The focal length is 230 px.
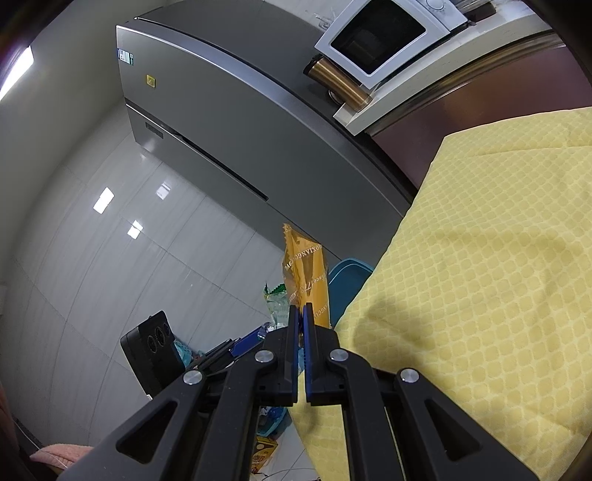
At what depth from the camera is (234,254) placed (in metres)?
1.35

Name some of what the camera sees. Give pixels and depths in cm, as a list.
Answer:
- gold wrapper (307, 281): 13.1 cm
- green wrapper (276, 300): 22.8 cm

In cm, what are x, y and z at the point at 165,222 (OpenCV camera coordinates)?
(-78.6, -20.2, 118.5)

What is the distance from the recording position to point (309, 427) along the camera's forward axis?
18.4 cm

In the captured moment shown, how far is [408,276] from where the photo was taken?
20.7 cm

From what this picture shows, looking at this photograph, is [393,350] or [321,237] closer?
[393,350]

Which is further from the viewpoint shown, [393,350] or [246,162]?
[246,162]

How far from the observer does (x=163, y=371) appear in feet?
0.56

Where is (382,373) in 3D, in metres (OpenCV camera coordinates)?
(0.032, 0.044, 0.074)

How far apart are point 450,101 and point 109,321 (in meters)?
1.76

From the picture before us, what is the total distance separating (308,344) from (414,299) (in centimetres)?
13.9

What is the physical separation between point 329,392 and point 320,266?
83 millimetres

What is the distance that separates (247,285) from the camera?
4.500ft

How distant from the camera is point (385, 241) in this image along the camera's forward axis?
80.2 centimetres

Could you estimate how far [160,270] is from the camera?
3.780 feet

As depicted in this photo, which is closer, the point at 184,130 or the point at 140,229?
the point at 184,130

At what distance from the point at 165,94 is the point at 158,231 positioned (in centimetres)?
80.7

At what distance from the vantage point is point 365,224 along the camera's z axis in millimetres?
785
